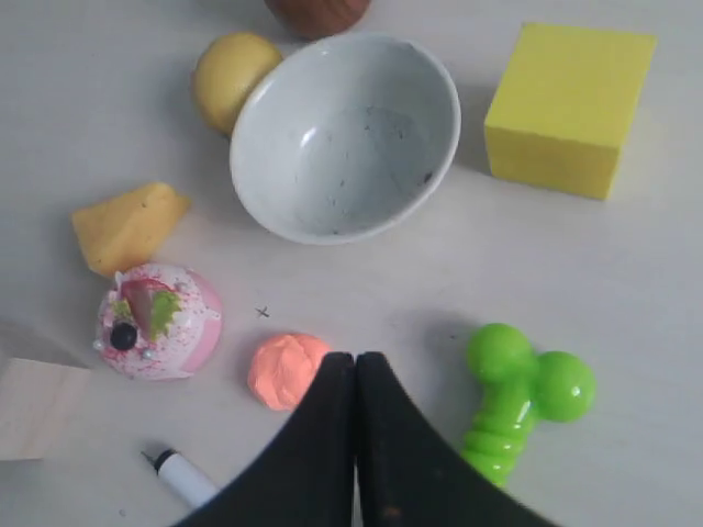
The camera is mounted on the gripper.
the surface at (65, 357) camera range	34.2 centimetres
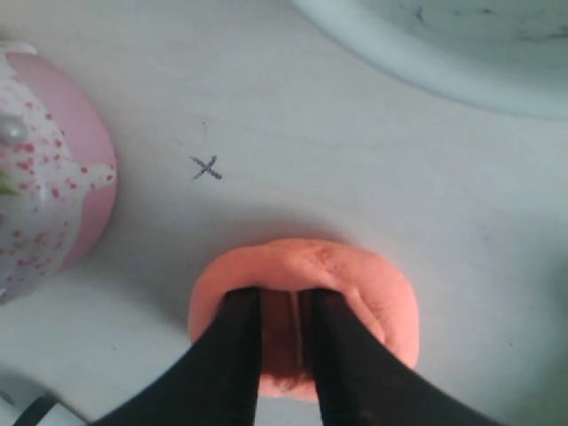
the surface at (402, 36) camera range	6.5 centimetres
